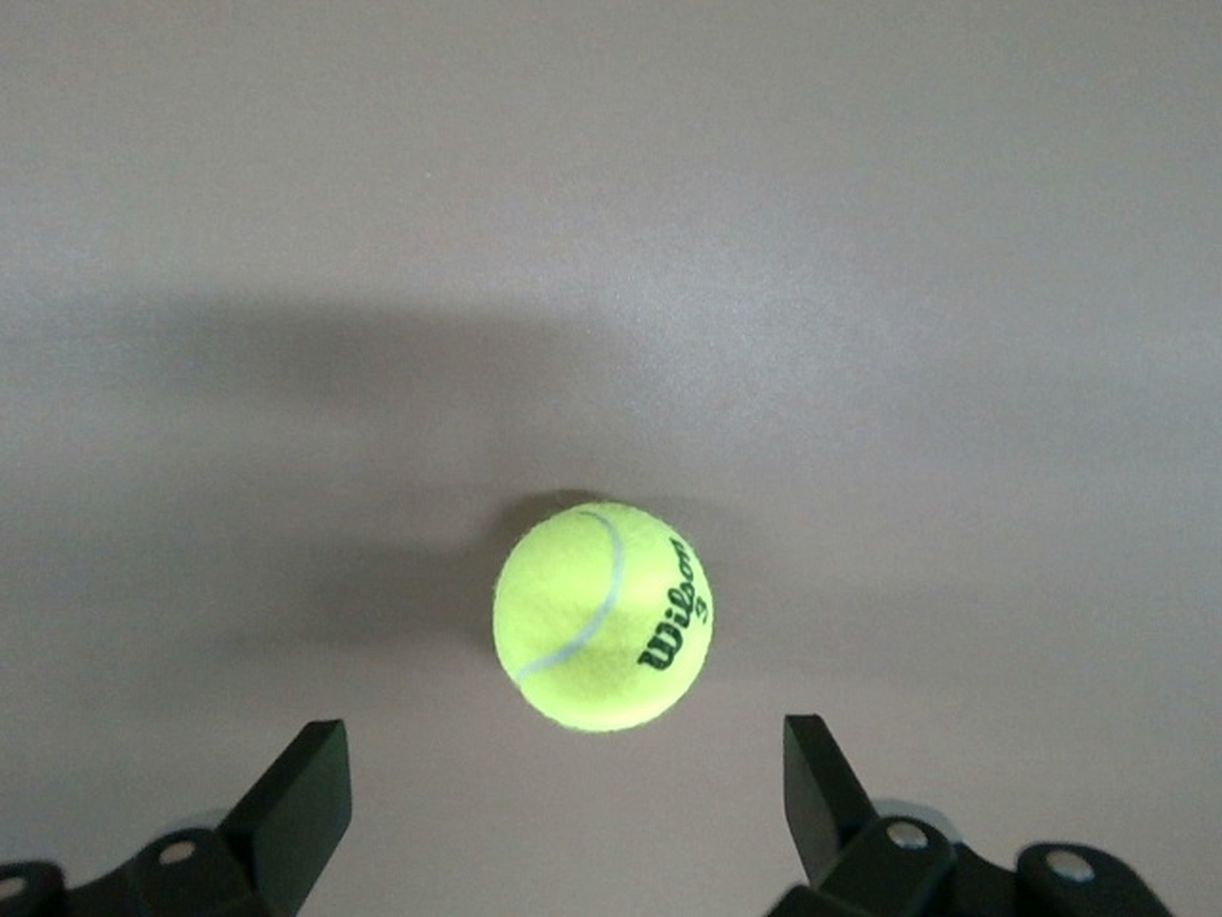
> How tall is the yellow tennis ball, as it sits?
5.7 cm
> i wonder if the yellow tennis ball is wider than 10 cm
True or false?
False
